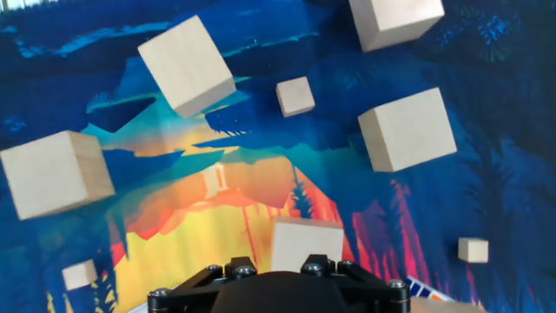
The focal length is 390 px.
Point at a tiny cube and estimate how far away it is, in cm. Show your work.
Location: (295, 96)
Edges: (290, 80), (300, 113)
Apparent span = √((300 - 290)² + (113 - 80)²) = 34 px
True span ≈ 3.3 cm
Distance = focal length · true span / apparent span = 390 · 3.3 / 34 = 37.9 cm
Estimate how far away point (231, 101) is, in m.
0.396
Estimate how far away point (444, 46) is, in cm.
40.8
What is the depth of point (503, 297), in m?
0.401
